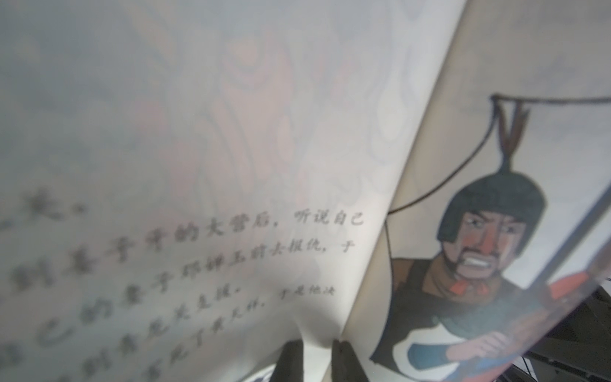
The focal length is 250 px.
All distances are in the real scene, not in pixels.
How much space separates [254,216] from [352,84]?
0.115 ft

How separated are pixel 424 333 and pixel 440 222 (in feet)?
0.129

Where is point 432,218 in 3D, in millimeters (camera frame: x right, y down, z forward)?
(38, 8, 73)

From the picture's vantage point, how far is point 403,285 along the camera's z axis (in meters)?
0.084

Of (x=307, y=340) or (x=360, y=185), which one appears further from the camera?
(x=307, y=340)

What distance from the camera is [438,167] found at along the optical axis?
67 millimetres

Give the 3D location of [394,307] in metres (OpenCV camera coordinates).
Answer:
(0.031, 0.039, 0.086)

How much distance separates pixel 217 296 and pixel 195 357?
0.77 inches

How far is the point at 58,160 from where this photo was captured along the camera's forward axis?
0.040m

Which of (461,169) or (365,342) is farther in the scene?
(365,342)

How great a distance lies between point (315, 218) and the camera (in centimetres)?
6.8

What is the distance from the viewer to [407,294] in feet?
0.274

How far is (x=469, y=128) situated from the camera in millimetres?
59

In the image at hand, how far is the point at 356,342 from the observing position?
98mm

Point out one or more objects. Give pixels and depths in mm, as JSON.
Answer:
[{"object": "book page", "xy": [315, 341], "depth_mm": 97}]

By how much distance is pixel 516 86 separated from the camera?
0.173 feet

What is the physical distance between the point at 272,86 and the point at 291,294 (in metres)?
0.058

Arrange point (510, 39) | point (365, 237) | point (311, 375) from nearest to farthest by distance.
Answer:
point (510, 39), point (365, 237), point (311, 375)
